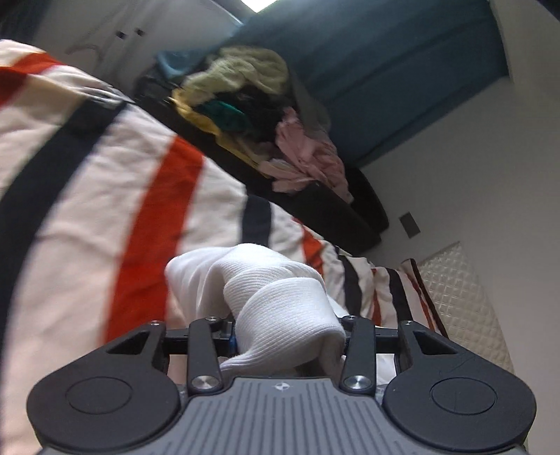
[INFO] the spot at pixel (x=138, y=173) camera distance: 0.391 meters
[INFO] depth of the spot at pixel (x=217, y=82): 0.964 meters
[INFO] Euclidean distance the spot at pixel (x=138, y=173) to the spot at pixel (x=125, y=80): 1.281 meters
